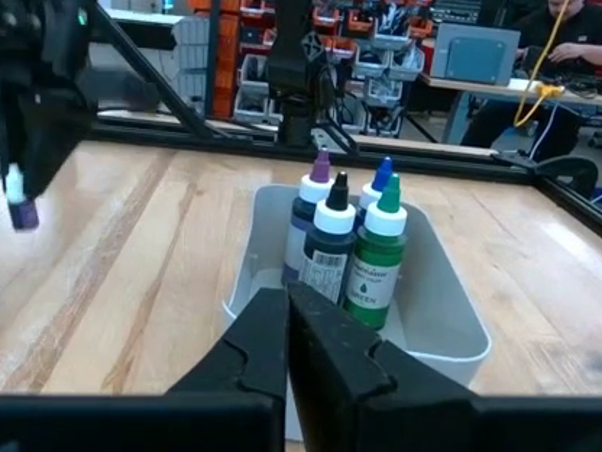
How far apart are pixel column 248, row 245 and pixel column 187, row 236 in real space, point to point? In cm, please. Roughly 12.6 cm.
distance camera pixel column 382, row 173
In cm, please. Around 36.0 cm.
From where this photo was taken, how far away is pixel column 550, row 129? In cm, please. It's roughly 241.2 cm from the lens.
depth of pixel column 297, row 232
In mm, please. It's about 372 mm away.
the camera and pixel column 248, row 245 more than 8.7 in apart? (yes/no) Yes
